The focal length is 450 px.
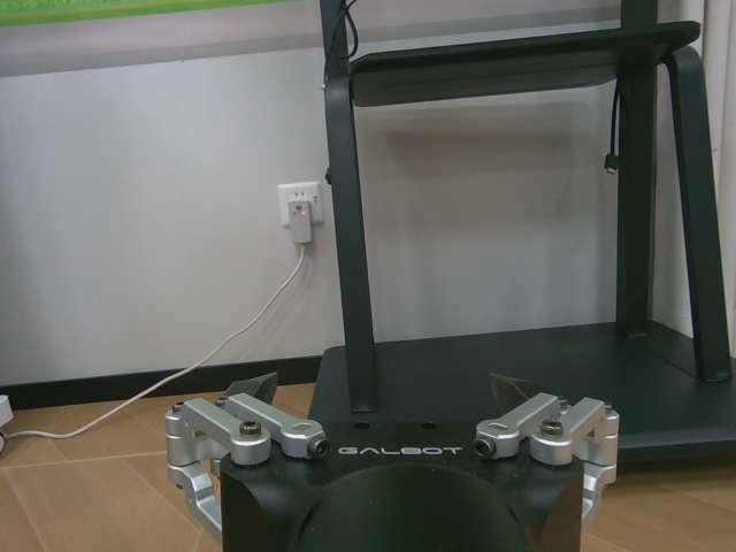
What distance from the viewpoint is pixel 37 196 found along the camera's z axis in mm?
905

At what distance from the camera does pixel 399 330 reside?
98.7 centimetres

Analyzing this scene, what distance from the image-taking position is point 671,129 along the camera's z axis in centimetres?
81.6

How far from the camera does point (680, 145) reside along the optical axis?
65.4 centimetres

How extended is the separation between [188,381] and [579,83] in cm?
98.5

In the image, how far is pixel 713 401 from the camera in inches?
23.88

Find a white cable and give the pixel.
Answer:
(250, 326)

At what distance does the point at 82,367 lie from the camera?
98.4 cm

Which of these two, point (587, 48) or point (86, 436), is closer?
point (587, 48)

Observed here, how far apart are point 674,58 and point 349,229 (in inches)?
21.20

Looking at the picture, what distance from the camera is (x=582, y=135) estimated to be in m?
0.915

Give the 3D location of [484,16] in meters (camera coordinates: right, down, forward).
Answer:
(0.237, -0.509, 0.864)

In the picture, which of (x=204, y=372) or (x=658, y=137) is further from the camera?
(x=204, y=372)

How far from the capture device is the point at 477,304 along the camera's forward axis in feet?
3.225

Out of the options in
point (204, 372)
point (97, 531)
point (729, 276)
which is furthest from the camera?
point (204, 372)

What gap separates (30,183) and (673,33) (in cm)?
112.9

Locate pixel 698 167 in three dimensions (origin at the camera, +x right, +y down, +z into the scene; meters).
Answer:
(0.488, -0.163, 0.647)

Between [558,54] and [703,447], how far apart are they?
534mm
